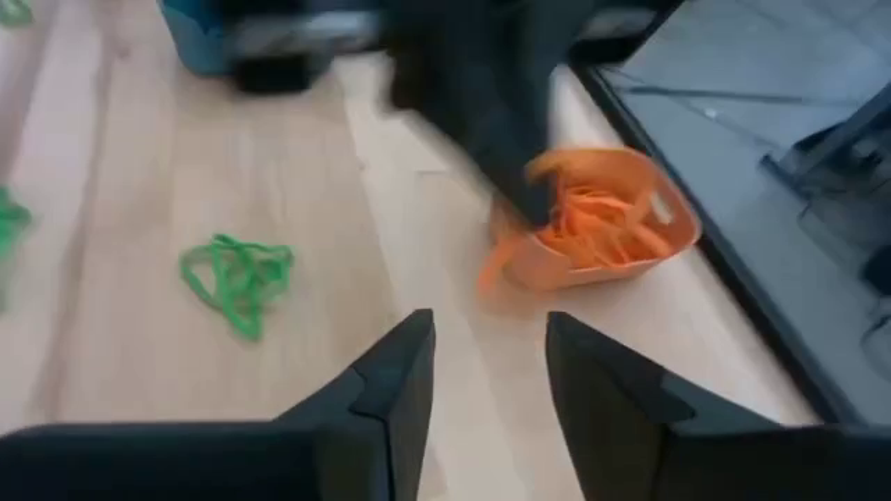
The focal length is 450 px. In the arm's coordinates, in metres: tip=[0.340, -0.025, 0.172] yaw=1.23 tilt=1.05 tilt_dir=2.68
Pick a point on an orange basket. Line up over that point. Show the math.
Orange basket: at (620, 171)
Spot straight below the gripper: (402, 486)
Gap right in the image ≈ 0.173 m
Gap up in the image ≈ 0.251 m
Image right, in the arm's axes = (cos(yaw), sin(yaw)) = (cos(1.23), sin(1.23)) = (0.334, 0.942)
Image up, in the arm's axes = (-sin(yaw), cos(yaw)) = (-0.942, 0.334)
Move = gap right * image right + gap up * image up = 0.173 * (0.334, 0.942) + 0.251 * (-0.942, 0.334) = (-0.179, 0.247) m
New position = tip + move = (0.340, -0.025) + (-0.179, 0.247) = (0.161, 0.222) m
Distance to move = sqrt((-0.179)^2 + 0.247^2) = 0.305 m
Lined up before the move (within 0.02 m)? 0.305 >= 0.02, so no
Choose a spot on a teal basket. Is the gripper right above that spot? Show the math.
Teal basket: at (192, 22)
Spot straight below the gripper: (402, 486)
Gap right in the image ≈ -0.197 m
Gap up in the image ≈ 0.309 m
Image right, in the arm's axes = (cos(yaw), sin(yaw)) = (cos(1.23), sin(1.23)) = (0.334, 0.942)
Image up, in the arm's axes = (-sin(yaw), cos(yaw)) = (-0.942, 0.334)
Move = gap right * image right + gap up * image up = -0.197 * (0.334, 0.942) + 0.309 * (-0.942, 0.334) = (-0.357, -0.082) m
New position = tip + move = (0.340, -0.025) + (-0.357, -0.082) = (-0.017, -0.107) m
Distance to move = sqrt((-0.357)^2 + (-0.082)^2) = 0.366 m
Lined up (within 0.02 m)? 0.366 >= 0.02, so no
